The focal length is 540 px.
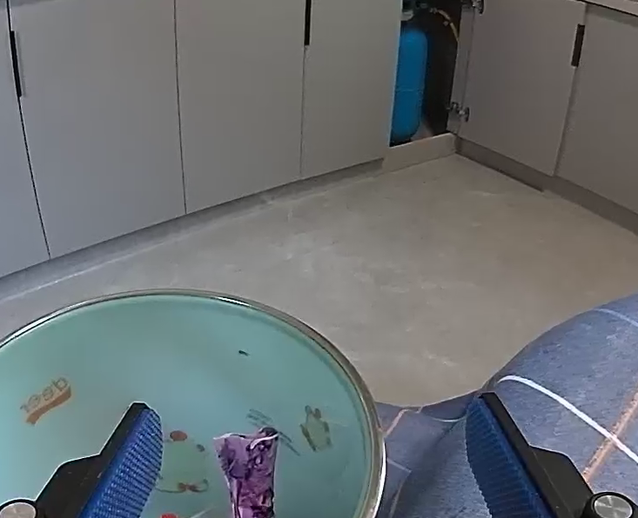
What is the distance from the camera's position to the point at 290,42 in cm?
138.9

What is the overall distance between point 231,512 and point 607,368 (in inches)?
10.79

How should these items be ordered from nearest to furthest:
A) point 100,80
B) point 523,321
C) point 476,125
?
point 100,80 < point 523,321 < point 476,125

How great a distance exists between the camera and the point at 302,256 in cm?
146.1

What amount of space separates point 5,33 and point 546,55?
1671 millimetres

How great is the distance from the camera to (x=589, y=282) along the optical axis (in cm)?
144.0

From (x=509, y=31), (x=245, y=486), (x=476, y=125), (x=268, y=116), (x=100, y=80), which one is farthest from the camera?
(x=476, y=125)

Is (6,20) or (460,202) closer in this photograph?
(6,20)

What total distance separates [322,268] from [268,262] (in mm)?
145

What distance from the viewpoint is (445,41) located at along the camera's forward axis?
198.7cm

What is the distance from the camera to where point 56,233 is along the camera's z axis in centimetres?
120.9

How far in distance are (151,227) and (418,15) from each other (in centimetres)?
131.4

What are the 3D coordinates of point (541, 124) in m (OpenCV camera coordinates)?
(0.819, -0.496, 1.817)

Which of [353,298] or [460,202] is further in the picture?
[460,202]

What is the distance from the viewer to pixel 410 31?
1818 millimetres

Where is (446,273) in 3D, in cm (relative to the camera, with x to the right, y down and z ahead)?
(34.6, 3.8, 143.9)

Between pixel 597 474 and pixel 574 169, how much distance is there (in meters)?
1.832

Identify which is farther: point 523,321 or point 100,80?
point 523,321

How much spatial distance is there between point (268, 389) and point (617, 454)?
20.1 cm

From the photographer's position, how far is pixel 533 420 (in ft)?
0.701

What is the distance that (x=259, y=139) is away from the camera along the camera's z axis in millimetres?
1490

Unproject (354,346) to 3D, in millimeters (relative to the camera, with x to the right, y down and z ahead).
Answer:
(79, 193, 1179)

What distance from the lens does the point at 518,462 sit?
9.1 cm
